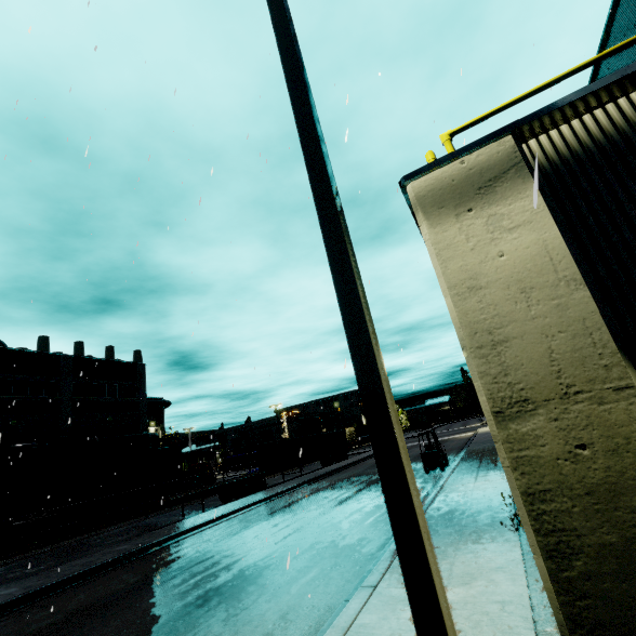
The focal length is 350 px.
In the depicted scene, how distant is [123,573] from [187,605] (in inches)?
225

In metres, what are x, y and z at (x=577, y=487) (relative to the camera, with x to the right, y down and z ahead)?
(1.75, 1.14, 2.35)

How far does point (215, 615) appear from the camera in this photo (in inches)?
281

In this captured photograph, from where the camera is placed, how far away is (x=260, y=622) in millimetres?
6484

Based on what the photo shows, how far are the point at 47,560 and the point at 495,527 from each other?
21651 mm

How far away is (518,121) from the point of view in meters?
3.00

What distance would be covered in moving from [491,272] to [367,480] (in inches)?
874

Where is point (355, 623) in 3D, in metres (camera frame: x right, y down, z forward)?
(0.58, 4.69, 5.28)

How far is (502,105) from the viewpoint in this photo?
4.03m

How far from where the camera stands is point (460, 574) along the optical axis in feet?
20.3

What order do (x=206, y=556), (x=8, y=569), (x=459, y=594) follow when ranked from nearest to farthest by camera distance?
(x=459, y=594)
(x=206, y=556)
(x=8, y=569)

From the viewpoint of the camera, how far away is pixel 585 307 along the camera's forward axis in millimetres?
2547

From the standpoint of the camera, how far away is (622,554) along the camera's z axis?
86.0 inches

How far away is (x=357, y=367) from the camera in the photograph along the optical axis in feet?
7.85

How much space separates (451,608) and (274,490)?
21.9 meters

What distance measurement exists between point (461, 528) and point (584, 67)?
934 cm

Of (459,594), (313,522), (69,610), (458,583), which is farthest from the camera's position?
(313,522)

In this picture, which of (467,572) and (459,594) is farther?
(467,572)

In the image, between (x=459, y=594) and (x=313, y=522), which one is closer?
(x=459, y=594)

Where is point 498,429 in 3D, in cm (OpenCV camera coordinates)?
(136, 84, 262)

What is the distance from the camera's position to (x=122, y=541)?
1943 cm

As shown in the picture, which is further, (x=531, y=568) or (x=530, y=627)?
(x=531, y=568)

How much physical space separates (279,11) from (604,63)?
57.9 ft
